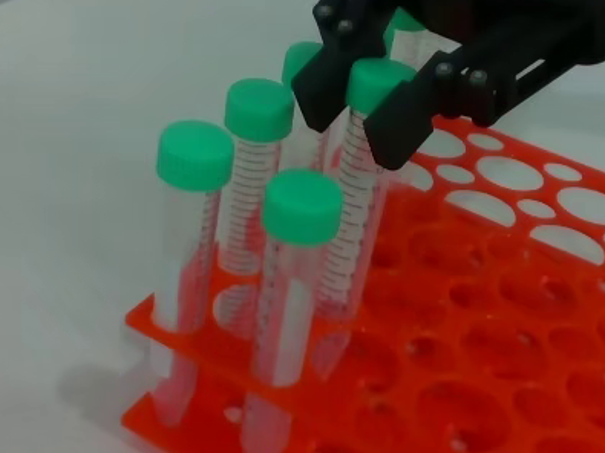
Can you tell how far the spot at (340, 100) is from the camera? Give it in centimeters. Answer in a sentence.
The distance from the camera to the spot at (340, 100) is 27.8 cm.
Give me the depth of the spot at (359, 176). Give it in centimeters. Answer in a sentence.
The spot at (359, 176) lies at roughly 28.3 cm from the camera.
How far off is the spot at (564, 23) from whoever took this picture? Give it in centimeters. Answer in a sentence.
Looking through the camera, the spot at (564, 23) is about 25.1 cm away.
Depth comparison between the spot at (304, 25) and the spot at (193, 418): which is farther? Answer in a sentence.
Of the spot at (304, 25) and the spot at (193, 418), the one sitting further away is the spot at (304, 25).
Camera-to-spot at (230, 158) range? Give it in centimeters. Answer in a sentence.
From where the picture was taken, the spot at (230, 158) is about 24.7 cm away.
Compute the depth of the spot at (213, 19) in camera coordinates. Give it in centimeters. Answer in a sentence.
The spot at (213, 19) is at a depth of 59.1 cm.
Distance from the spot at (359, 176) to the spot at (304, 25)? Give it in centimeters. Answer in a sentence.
The distance from the spot at (304, 25) to the spot at (359, 176) is 34.2 cm.
